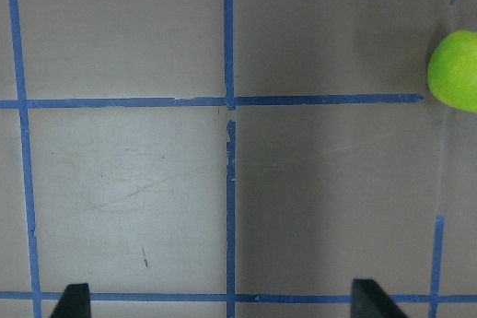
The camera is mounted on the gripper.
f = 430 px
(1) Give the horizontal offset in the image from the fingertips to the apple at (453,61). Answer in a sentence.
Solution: Centering the tool tip on the apple at (453,61) calls for a sideways translation of 9.7 inches right.
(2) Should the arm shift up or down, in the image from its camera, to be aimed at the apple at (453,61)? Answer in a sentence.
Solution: To be aimed dead at the apple at (453,61), I should move in my camera view up.
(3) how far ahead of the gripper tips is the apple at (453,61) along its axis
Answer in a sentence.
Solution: The along-axis distance from the fingertips to the apple at (453,61) works out to 10.5 inches.
